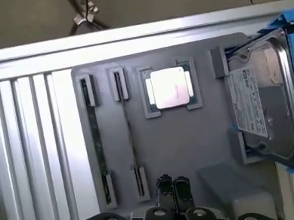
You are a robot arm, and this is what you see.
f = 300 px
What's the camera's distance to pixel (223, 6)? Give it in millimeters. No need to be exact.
1168

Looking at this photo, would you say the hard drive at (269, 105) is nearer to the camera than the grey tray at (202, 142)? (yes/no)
yes

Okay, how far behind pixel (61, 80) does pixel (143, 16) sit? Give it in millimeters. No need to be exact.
815

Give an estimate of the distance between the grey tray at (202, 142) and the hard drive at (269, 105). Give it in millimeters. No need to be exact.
121

